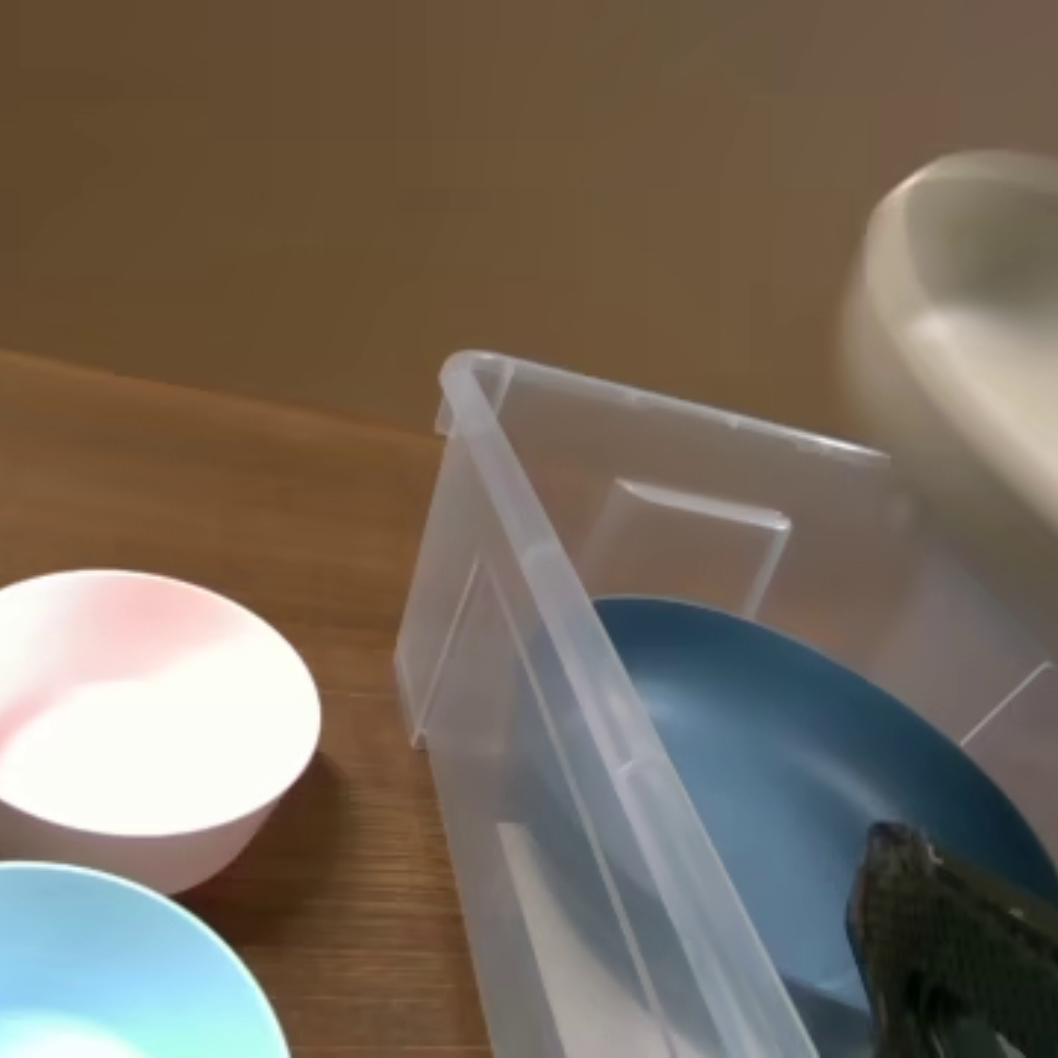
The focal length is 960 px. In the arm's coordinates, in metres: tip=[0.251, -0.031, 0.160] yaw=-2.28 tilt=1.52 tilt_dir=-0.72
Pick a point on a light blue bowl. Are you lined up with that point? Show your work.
Light blue bowl: pixel (80, 971)
Going straight down, the gripper lands: below the picture
Offset right in the picture: about -0.036 m
Offset up in the picture: about 0.089 m
Picture right, in the arm's axes = (cos(yaw), sin(yaw)) = (cos(-2.28), sin(-2.28)) = (-0.651, -0.759)
Picture up, in the arm's axes = (-sin(yaw), cos(yaw)) = (0.759, -0.651)
Move = offset right * picture right + offset up * picture up = -0.036 * (-0.651, -0.759) + 0.089 * (0.759, -0.651) = (0.091, -0.031) m
Goal = tip + move = (0.251, -0.031) + (0.091, -0.031) = (0.342, -0.062) m
Distance to move = sqrt(0.091^2 + (-0.031)^2) = 0.096 m
Lined up (within 0.02 m)? 0.096 >= 0.02, so no
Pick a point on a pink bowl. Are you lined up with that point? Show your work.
Pink bowl: pixel (119, 692)
Going straight down, the gripper lands: below the picture
Offset right in the picture: about -0.056 m
Offset up in the picture: about 0.206 m
Picture right, in the arm's axes = (cos(yaw), sin(yaw)) = (cos(-2.28), sin(-2.28)) = (-0.651, -0.759)
Picture up, in the arm's axes = (-sin(yaw), cos(yaw)) = (0.759, -0.651)
Move = offset right * picture right + offset up * picture up = -0.056 * (-0.651, -0.759) + 0.206 * (0.759, -0.651) = (0.193, -0.092) m
Goal = tip + move = (0.251, -0.031) + (0.193, -0.092) = (0.444, -0.123) m
Distance to move = sqrt(0.193^2 + (-0.092)^2) = 0.214 m
Lined up (within 0.02 m)? 0.214 >= 0.02, so no
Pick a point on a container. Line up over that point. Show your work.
Container: pixel (621, 489)
Going straight down, the gripper lands: below the picture
Offset right in the picture: about 0.125 m
Offset up in the picture: about 0.309 m
Picture right, in the arm's axes = (cos(yaw), sin(yaw)) = (cos(-2.28), sin(-2.28)) = (-0.651, -0.759)
Picture up, in the arm's axes = (-sin(yaw), cos(yaw)) = (0.759, -0.651)
Move = offset right * picture right + offset up * picture up = 0.125 * (-0.651, -0.759) + 0.309 * (0.759, -0.651) = (0.153, -0.296) m
Goal = tip + move = (0.251, -0.031) + (0.153, -0.296) = (0.404, -0.327) m
Distance to move = sqrt(0.153^2 + (-0.296)^2) = 0.333 m
Already lined up (within 0.02 m)? 0.333 >= 0.02, so no
